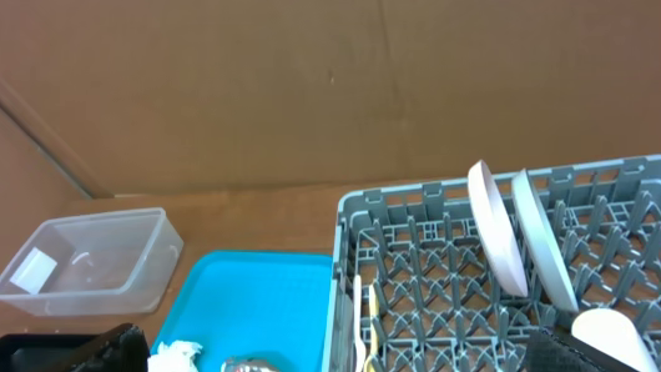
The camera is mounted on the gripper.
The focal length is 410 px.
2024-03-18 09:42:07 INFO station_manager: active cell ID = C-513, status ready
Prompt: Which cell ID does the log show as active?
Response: The log shows C-513 as the active cell ID.

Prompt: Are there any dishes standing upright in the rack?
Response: Yes, two dishes are standing on edge in the rack.

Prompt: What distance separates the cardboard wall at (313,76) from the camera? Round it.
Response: 0.67 meters.

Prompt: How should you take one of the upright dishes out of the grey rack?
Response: Grip it by the rim and lift straight up.

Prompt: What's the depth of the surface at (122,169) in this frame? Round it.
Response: 0.98 meters.

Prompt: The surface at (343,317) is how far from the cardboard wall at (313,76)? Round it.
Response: 0.38 meters.

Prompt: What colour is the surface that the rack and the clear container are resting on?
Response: Brown

